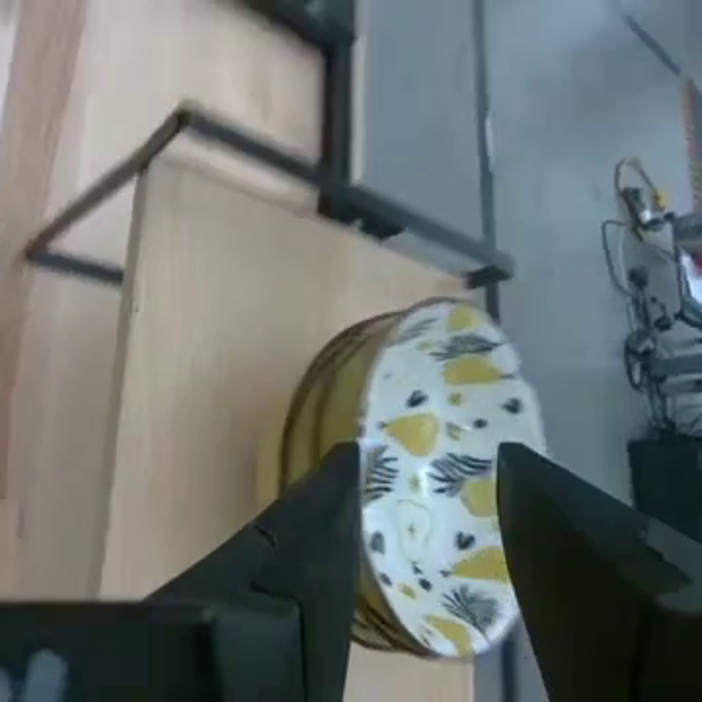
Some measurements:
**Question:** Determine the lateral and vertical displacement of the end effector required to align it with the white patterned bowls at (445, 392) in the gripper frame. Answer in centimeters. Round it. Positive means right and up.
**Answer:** [2, -5]

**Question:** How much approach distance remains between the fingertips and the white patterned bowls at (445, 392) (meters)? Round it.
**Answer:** 0.14

